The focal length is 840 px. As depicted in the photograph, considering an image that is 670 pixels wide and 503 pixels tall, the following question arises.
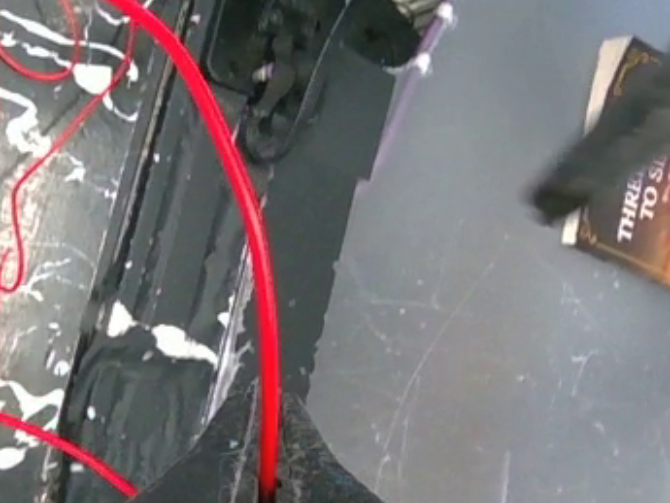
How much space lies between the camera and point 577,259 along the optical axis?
582mm

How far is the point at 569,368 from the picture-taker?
577 mm

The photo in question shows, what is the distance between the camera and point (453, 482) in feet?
1.69

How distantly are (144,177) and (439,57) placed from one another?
0.20 m

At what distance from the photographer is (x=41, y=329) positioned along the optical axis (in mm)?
373

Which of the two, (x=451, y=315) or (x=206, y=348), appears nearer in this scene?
(x=206, y=348)

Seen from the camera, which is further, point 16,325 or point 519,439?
point 519,439

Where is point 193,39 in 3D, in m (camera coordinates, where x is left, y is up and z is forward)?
(0.070, 0.104, 0.416)

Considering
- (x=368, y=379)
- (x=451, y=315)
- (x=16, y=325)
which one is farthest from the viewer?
(x=451, y=315)

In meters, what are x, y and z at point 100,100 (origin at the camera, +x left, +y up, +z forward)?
(0.110, 0.071, 0.391)

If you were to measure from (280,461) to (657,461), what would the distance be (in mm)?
600

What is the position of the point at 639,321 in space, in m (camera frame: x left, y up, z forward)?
(-0.219, -0.051, 0.620)

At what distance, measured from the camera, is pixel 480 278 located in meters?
0.53

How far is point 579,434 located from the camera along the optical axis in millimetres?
582

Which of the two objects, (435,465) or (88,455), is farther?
(435,465)

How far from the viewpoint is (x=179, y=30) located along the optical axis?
41.2 centimetres

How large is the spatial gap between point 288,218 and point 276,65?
79mm

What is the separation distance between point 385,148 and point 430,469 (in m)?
0.19

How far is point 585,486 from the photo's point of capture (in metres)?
0.59

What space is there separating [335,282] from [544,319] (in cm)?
17.2

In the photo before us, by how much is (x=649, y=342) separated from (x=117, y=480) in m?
0.41

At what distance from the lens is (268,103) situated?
43.1 centimetres

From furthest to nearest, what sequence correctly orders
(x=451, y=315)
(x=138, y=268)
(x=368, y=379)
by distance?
1. (x=451, y=315)
2. (x=368, y=379)
3. (x=138, y=268)
